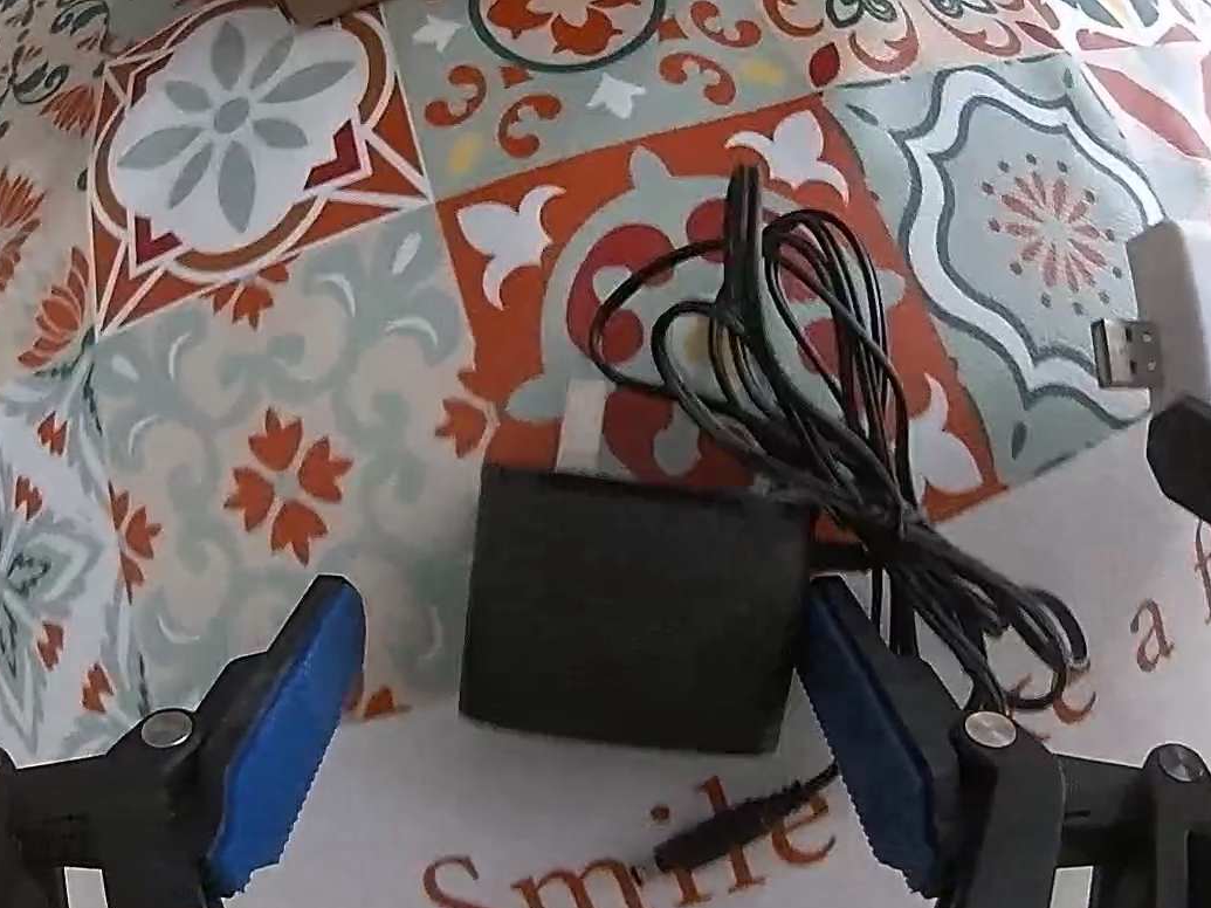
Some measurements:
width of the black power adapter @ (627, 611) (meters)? 0.05 m
